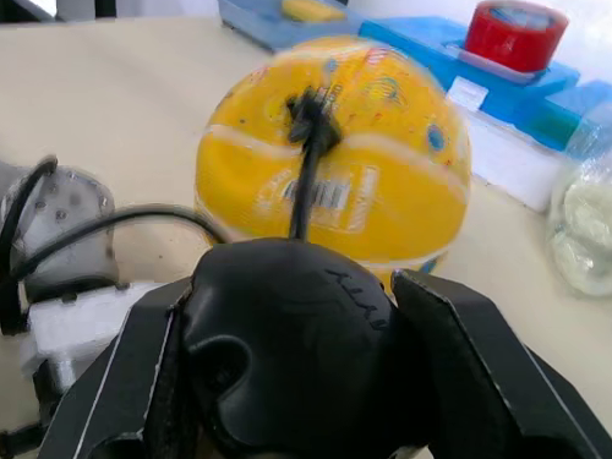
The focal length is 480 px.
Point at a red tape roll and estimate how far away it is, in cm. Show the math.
Pixel: (514, 33)
Opposite edges: (474, 16), (555, 48)
Apparent size = √((555 − 474)² + (48 − 16)²) = 87 px
True size ≈ 8.9 cm
Depth = focal length × true size / apparent size = 480 × 8.9 / 87 = 49.1 cm
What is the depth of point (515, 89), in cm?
47.1
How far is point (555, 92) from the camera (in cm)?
48.8
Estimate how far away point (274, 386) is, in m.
0.07
